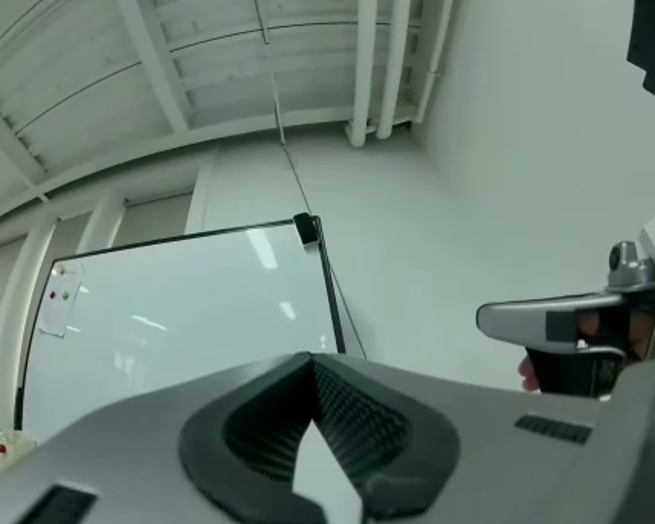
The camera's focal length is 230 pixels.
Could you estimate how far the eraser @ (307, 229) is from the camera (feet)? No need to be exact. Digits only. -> 2
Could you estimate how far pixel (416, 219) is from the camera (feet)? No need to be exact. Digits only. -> 4
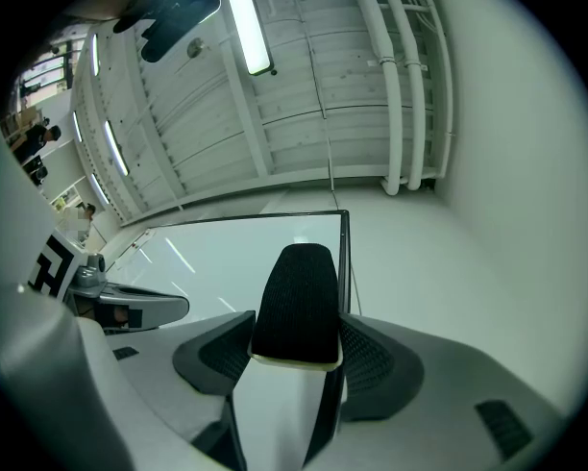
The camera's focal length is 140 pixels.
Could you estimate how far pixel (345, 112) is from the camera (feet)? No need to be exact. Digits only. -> 3
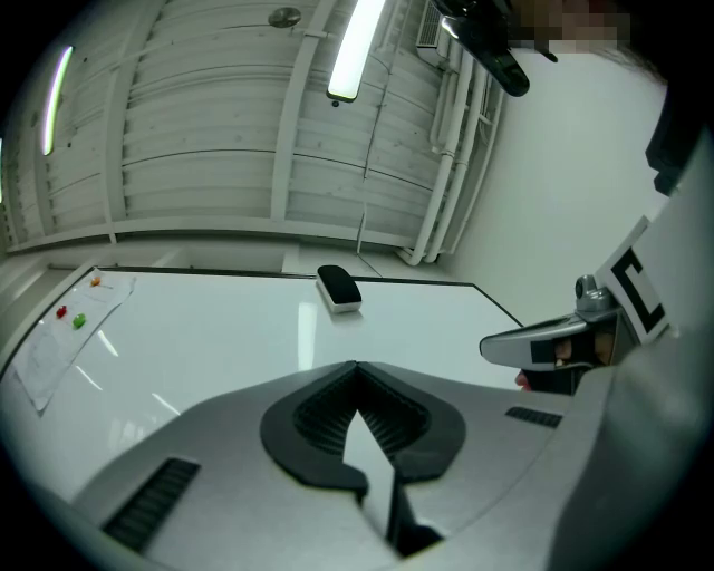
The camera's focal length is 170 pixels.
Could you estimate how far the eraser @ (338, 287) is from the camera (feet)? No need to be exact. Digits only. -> 1
